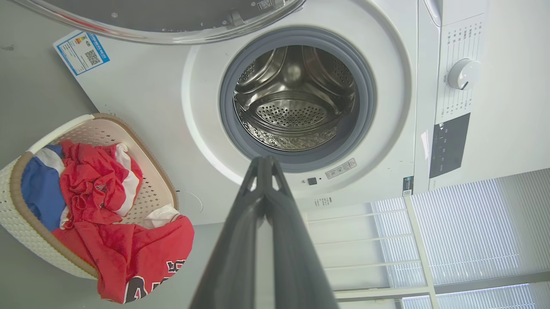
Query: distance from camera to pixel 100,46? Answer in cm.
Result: 42.0 centimeters
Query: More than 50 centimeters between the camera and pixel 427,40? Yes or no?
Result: No
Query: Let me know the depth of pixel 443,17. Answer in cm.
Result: 34.6 centimeters
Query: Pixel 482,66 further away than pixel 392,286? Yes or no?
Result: No
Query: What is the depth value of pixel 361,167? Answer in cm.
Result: 53.8 centimeters
